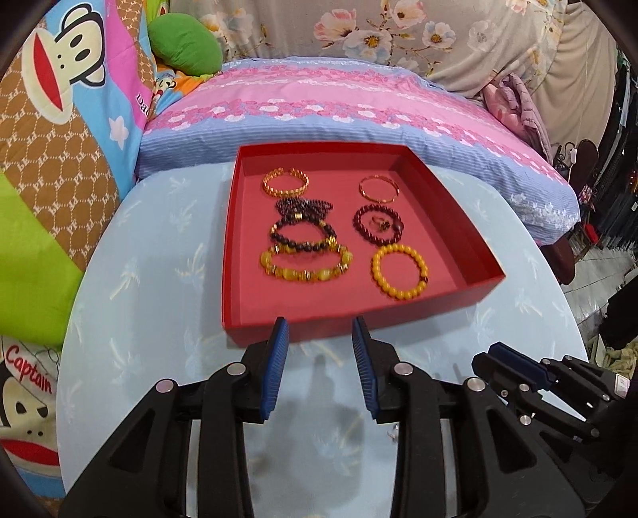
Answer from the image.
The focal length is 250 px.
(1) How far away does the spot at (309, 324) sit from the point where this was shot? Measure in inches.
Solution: approximately 6.2 inches
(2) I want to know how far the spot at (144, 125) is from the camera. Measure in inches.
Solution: approximately 13.1 inches
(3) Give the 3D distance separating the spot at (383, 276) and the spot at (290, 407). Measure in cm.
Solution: approximately 14.5 centimetres
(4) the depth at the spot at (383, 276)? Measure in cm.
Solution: approximately 23.1 centimetres
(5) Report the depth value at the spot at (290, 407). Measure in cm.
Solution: approximately 15.6 centimetres
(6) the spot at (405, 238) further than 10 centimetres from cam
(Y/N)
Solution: Y
